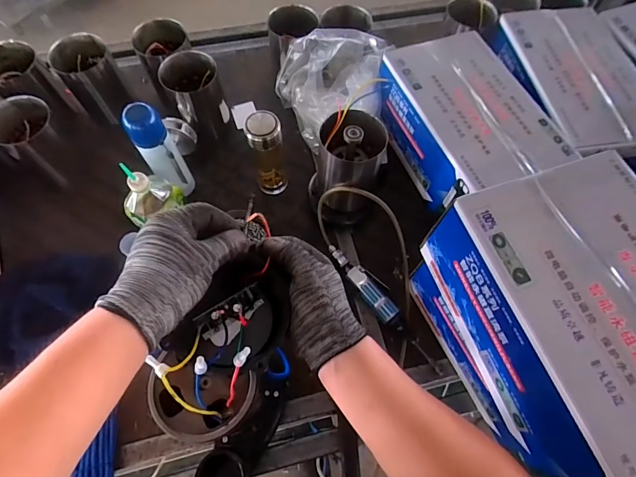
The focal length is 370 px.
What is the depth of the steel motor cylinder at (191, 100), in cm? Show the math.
Edges: (174, 53), (226, 133)
True size ≈ 22.5 cm
Size in the image = √((226 − 174)² + (133 − 53)²) = 95 px
Depth = focal length × true size ÷ size in the image = 370 × 22.5 ÷ 95 = 87.6 cm
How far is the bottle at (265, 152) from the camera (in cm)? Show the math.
Edges: (257, 110), (280, 193)
True size ≈ 18.1 cm
Size in the image = √((280 − 257)² + (193 − 110)²) = 86 px
Depth = focal length × true size ÷ size in the image = 370 × 18.1 ÷ 86 = 77.9 cm
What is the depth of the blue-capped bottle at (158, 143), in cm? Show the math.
Edges: (130, 103), (186, 196)
True size ≈ 21.4 cm
Size in the image = √((186 − 130)² + (196 − 103)²) = 109 px
Depth = focal length × true size ÷ size in the image = 370 × 21.4 ÷ 109 = 72.6 cm
